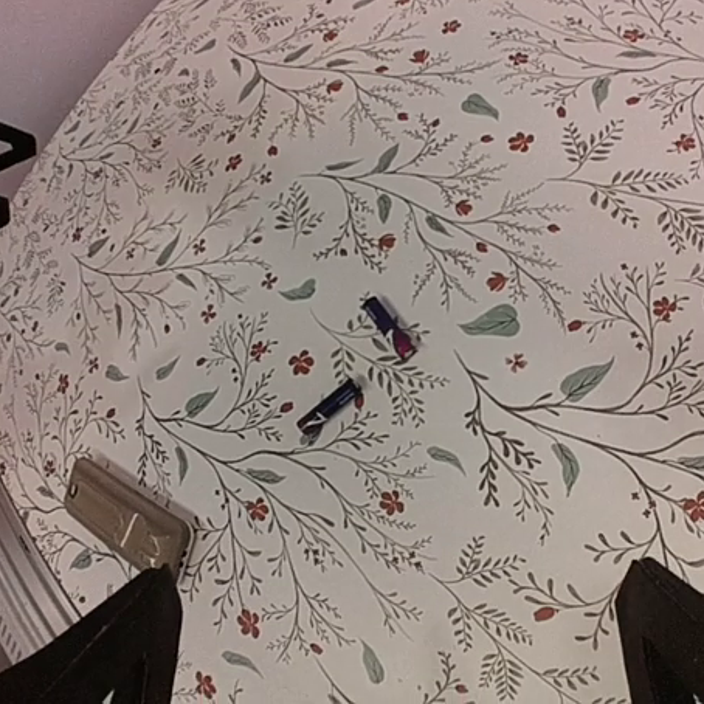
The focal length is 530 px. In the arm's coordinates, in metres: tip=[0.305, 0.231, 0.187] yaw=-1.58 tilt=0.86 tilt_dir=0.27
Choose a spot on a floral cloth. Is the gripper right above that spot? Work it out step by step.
Floral cloth: at (600, 176)
Going straight down, the gripper lands at: (505, 554)
Offset right in the picture ≈ 0.080 m
Offset up in the picture ≈ 0.210 m
Picture right, in the arm's axes = (cos(yaw), sin(yaw)) = (cos(-1.58), sin(-1.58)) = (-0.009, -1.000)
Picture up, in the arm's axes = (-sin(yaw), cos(yaw)) = (1.000, -0.009)
Move = offset right × picture right + offset up × picture up = 0.080 × (-0.009, -1.000) + 0.210 × (1.000, -0.009) = (0.209, -0.082) m
New position = tip + move = (0.305, 0.231) + (0.209, -0.082) = (0.514, 0.149) m
Distance to move = √(0.209² + (-0.082)²) = 0.225 m
Lined up (within 0.02 m)? 0.225 ≥ 0.02, so no
